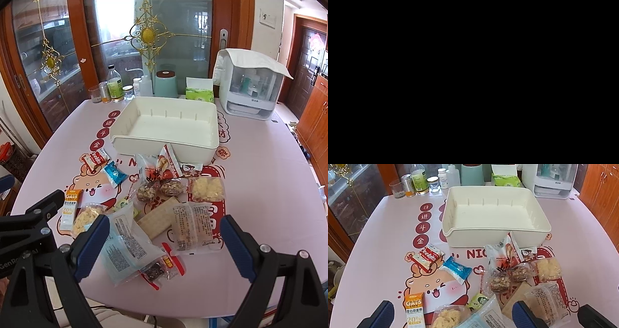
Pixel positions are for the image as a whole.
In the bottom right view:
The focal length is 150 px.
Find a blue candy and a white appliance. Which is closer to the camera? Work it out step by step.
Blue candy: at (456, 270), depth ≈ 38.1 cm
White appliance: at (548, 168), depth ≈ 45.8 cm
Compare the depths: 38.1 < 45.8
Answer: blue candy
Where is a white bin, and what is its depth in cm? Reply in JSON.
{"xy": [496, 235], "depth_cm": 38.2}
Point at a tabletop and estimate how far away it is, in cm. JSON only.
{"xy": [375, 251], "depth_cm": 48.9}
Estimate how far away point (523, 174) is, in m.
0.588
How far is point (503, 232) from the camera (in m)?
0.368
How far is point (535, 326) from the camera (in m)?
0.074
